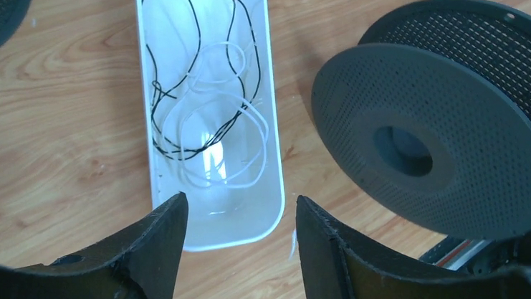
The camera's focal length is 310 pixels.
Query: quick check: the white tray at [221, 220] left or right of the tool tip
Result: Left
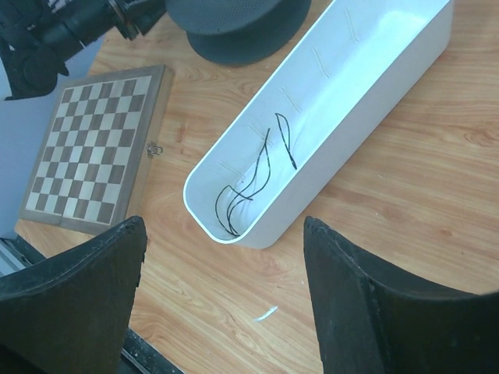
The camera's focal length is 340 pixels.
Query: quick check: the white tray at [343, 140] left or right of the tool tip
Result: Right
